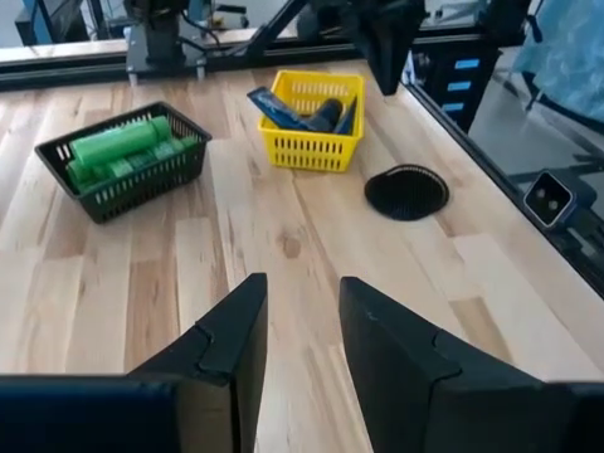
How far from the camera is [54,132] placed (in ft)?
1.719

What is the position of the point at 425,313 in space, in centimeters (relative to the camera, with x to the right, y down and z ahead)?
(10.3, 7.3, 34.9)

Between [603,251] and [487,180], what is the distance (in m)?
0.138

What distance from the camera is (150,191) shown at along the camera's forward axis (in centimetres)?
42.0

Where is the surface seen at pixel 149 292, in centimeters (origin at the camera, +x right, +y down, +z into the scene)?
(-13.5, 5.8, 34.8)

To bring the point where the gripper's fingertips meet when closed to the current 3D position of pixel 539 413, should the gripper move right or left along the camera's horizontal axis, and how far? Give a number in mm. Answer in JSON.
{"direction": "right", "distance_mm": 21}

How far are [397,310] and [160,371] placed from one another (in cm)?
4.8

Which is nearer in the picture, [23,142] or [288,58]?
[23,142]

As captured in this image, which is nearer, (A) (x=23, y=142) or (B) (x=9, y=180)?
(B) (x=9, y=180)

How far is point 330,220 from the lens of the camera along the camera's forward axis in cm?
42.4

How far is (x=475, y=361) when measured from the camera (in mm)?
64

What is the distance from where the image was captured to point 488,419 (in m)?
0.048

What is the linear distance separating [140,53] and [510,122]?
2171 millimetres

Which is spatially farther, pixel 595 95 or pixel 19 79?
pixel 595 95

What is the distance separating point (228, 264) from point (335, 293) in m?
0.101

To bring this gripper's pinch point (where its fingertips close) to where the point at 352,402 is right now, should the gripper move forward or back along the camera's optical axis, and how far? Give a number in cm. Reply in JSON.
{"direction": "forward", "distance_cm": 18.2}

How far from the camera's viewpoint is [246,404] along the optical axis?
0.222 ft

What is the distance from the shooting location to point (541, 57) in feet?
7.581

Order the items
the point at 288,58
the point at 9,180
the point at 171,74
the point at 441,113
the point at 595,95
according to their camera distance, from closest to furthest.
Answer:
the point at 9,180 → the point at 441,113 → the point at 171,74 → the point at 288,58 → the point at 595,95

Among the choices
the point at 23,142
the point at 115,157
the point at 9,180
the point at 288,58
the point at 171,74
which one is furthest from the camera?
the point at 288,58

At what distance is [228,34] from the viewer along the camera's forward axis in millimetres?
770

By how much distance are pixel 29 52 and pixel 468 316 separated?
0.816 metres

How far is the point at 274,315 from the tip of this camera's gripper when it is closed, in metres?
0.238

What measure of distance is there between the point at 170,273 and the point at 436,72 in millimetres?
630

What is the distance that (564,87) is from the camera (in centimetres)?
220.2

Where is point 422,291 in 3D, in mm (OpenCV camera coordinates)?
(104, 57, 366)

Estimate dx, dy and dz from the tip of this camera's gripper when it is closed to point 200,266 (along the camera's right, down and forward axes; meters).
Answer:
(-0.096, 0.017, 0.263)
